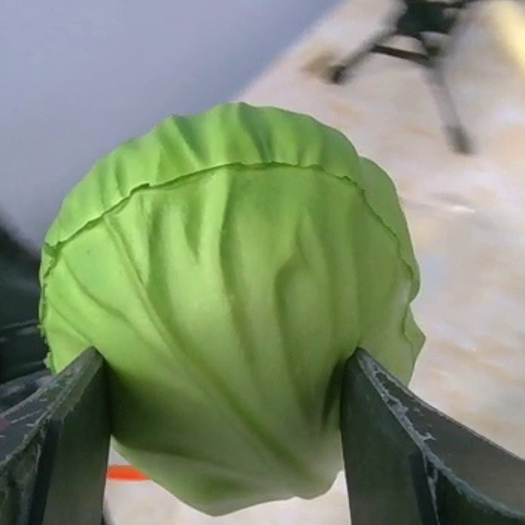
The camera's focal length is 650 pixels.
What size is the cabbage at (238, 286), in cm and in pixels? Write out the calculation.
Physical span: about 8.3 cm
Opposite edges: (118, 451), (345, 139)
Span in pixels = sqrt((345 - 118)^2 + (451 - 139)^2) = 386 px
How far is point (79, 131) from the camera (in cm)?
73.8
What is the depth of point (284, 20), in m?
0.779
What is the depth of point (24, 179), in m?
0.737
